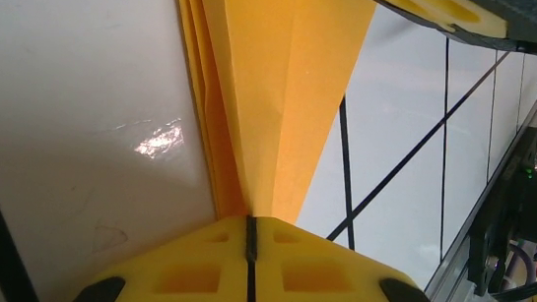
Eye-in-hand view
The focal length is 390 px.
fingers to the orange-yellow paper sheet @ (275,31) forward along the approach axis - 0.9 inches
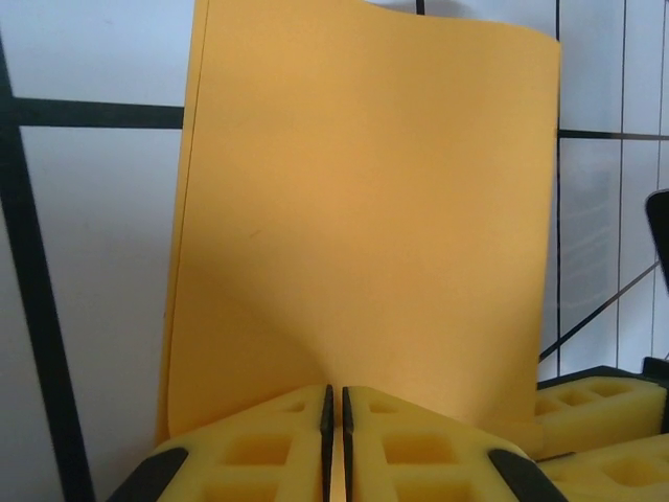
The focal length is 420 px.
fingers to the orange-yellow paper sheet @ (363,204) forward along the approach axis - 1.0 inches
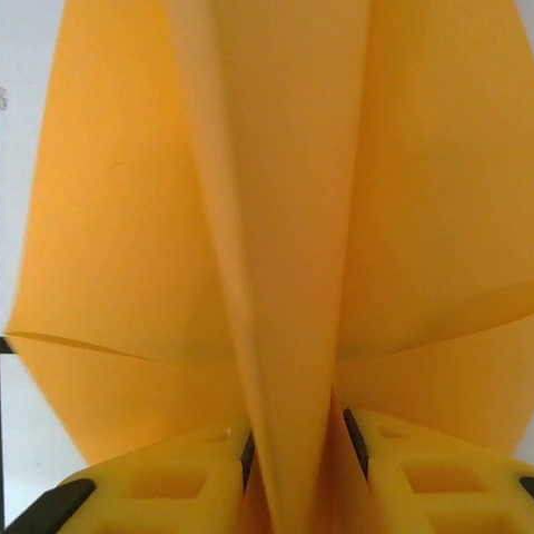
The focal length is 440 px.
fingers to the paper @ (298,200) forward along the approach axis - 0.7 inches
